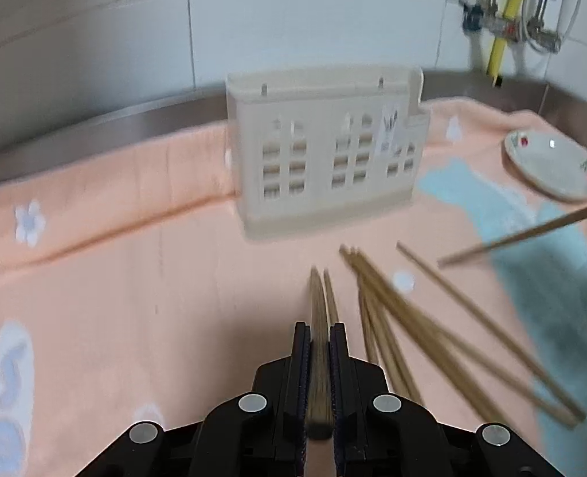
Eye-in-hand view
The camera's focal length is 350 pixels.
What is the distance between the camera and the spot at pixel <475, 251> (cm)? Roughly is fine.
About 32 cm.
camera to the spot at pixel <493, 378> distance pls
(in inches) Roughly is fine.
About 9 in.
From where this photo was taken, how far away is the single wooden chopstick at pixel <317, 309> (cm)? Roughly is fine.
About 27 cm.
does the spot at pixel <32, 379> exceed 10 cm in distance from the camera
Yes.
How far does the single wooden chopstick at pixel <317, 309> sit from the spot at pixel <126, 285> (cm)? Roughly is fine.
About 17 cm.
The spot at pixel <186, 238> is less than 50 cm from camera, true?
Yes.
